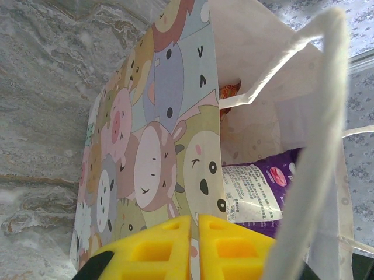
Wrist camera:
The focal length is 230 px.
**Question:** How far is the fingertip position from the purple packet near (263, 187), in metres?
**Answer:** 0.087 m

